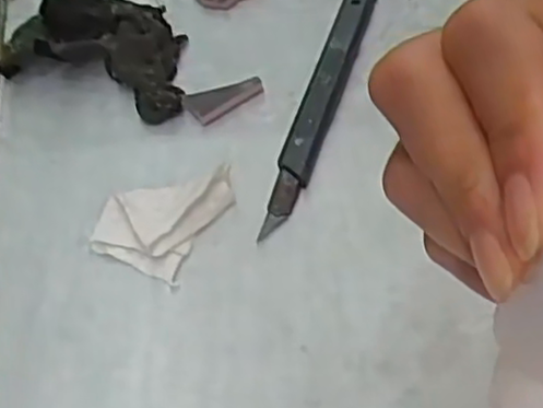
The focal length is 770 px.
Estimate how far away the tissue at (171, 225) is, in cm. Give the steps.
Edge pixels: (225, 163), (147, 275)
Real span ≈ 5.5 cm
Span in pixels = √((225 − 147)² + (275 − 163)²) = 136 px
Distance from the camera = focal length × real span ÷ span in pixels = 770 × 5.5 ÷ 136 = 31.1 cm
